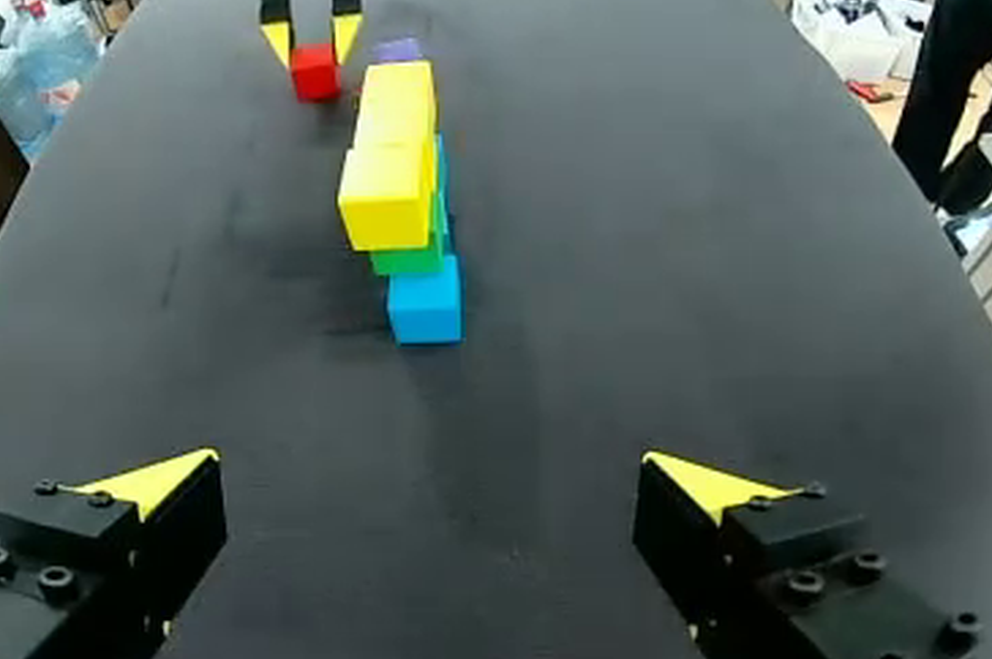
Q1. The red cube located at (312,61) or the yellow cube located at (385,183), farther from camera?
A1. The red cube.

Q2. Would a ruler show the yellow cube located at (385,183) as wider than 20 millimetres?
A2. Yes.

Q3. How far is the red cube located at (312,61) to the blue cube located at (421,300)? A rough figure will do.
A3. 22 centimetres.

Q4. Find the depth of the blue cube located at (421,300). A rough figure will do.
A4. 25 centimetres.

